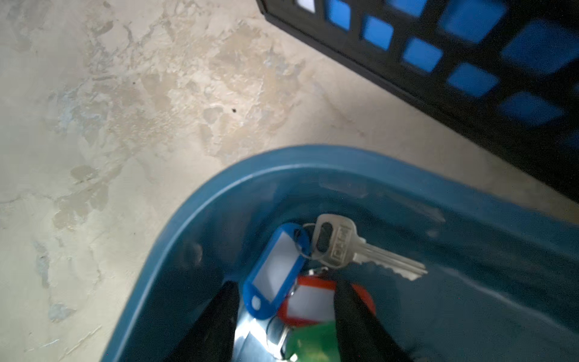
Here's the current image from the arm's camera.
**Distance between end-effector fingertips and the blue-tagged key seen at (268, 284) (centimetres)? Just the number.**
1.2

